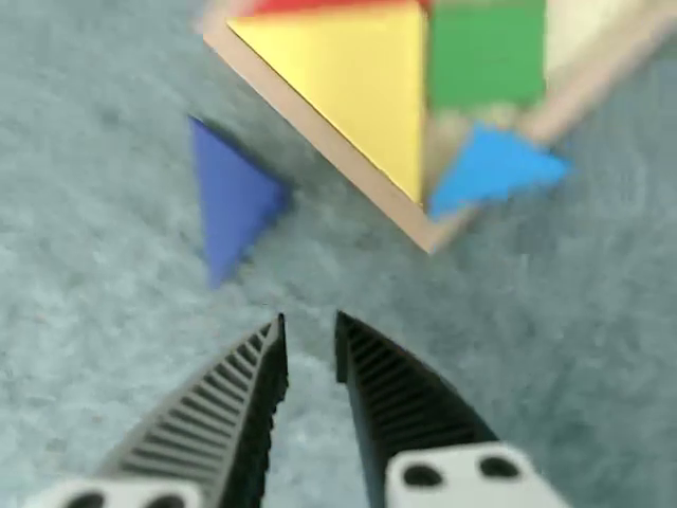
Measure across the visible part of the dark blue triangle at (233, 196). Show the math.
Real span ~ 3.4 cm
Opposite edges: (200, 201), (291, 190)
Apparent span = sqrt((291 - 200)**2 + (201 - 190)**2) = 92 px
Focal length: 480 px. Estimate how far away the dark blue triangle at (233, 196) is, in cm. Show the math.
Distance from the camera = focal length * real span / apparent span = 480 * 3.4 / 92 = 17.7 cm
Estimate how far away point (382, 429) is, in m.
0.086
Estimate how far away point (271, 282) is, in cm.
18.1
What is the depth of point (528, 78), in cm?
15.3
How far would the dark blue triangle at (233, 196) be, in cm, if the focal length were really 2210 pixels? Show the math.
Distance from the camera = focal length * real span / apparent span = 2210 * 3.4 / 92 = 81.7 cm
